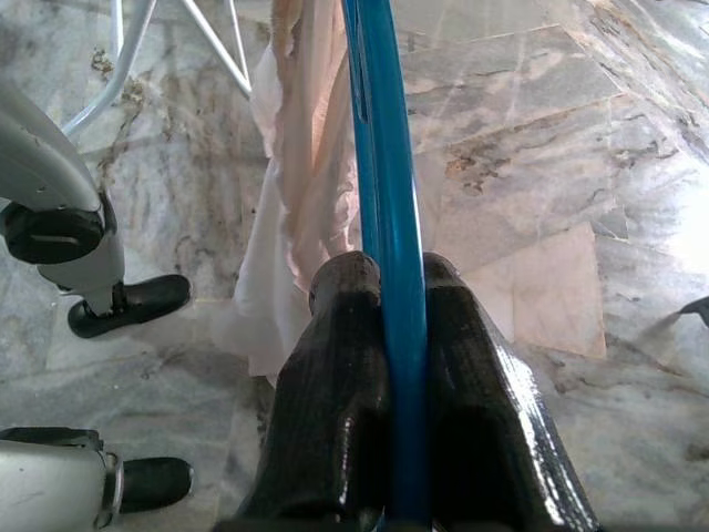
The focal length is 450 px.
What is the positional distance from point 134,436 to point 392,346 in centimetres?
77.5

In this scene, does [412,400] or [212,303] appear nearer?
[412,400]

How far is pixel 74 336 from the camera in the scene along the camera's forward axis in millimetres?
744

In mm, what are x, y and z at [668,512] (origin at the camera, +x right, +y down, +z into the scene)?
(573, 457, 822)

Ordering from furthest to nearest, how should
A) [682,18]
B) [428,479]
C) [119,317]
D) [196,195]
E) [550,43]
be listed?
[682,18] > [550,43] > [196,195] > [119,317] > [428,479]

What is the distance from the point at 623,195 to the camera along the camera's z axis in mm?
1146

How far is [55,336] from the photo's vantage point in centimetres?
73.9

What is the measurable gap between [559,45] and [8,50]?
1456 millimetres

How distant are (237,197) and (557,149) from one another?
2.726 ft

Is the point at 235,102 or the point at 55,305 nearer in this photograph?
the point at 55,305

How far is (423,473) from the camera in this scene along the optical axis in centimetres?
6.1

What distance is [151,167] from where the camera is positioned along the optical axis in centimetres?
91.1

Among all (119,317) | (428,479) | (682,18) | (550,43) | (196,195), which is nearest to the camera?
(428,479)

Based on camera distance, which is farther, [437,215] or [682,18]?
[682,18]

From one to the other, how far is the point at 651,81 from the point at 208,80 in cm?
132.1

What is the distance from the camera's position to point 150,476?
2.152 feet

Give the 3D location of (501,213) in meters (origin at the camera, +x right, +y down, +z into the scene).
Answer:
(0.340, -0.116, 1.044)

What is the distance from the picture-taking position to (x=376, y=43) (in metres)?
0.082

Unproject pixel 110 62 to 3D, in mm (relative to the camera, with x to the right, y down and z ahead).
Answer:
(-554, -452, 1001)

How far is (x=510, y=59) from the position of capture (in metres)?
1.291

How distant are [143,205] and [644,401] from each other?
1077 millimetres

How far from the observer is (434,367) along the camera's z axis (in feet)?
0.204

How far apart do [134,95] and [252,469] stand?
0.813 m
